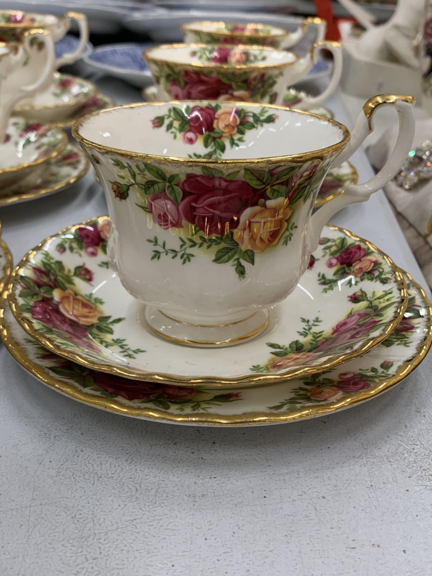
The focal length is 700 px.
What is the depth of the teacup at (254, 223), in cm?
25.0
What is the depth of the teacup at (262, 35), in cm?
49.3
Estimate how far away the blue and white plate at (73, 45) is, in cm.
59.3
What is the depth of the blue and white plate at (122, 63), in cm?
56.9
